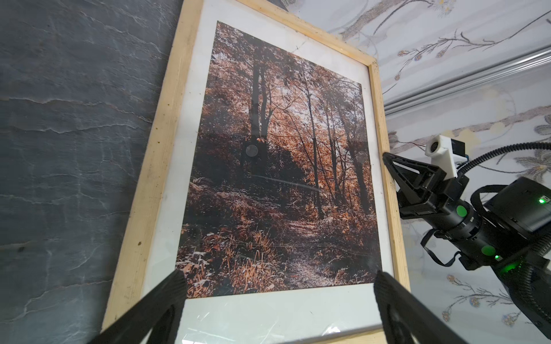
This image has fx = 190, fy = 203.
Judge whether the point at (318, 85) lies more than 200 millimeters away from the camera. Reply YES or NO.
YES.
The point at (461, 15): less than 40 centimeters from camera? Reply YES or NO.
NO.
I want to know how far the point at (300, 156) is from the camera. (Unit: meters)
~0.270 meters.
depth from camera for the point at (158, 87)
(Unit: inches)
~8.2 inches.
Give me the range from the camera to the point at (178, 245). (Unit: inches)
~7.1 inches.
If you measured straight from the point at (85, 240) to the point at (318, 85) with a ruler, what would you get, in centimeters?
~32.6 centimeters.
